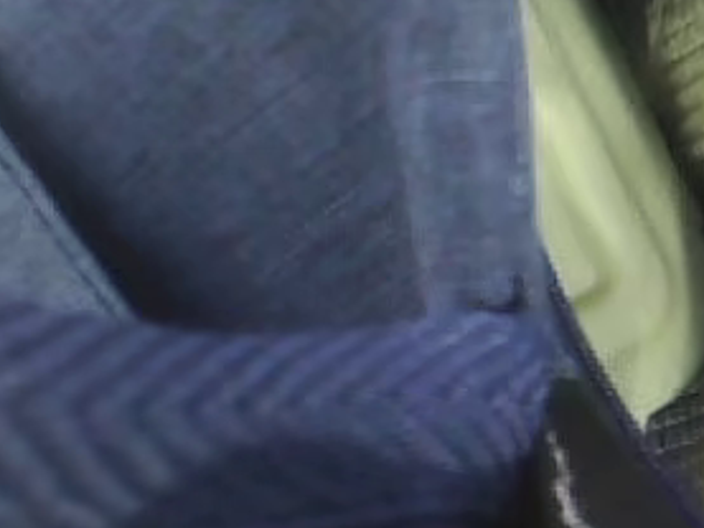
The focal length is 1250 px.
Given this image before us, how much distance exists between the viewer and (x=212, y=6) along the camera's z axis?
0.118 metres

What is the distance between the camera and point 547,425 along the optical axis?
0.094 m

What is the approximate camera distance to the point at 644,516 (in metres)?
0.087

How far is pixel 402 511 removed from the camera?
8.7cm
